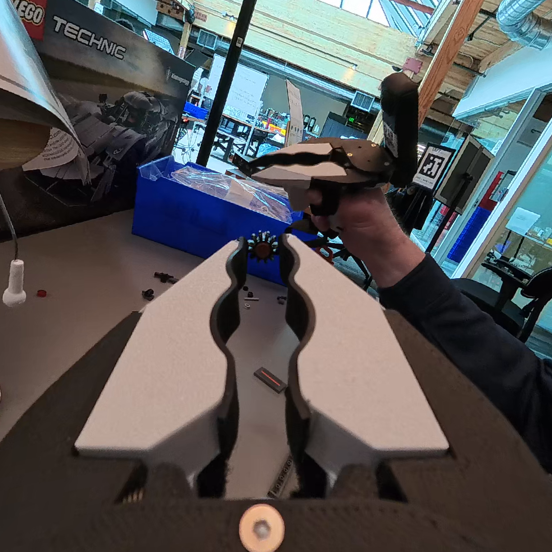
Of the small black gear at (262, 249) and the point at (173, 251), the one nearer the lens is the small black gear at (262, 249).
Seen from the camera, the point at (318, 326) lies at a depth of 9.0 centimeters.
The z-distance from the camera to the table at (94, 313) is 35.0 centimeters.
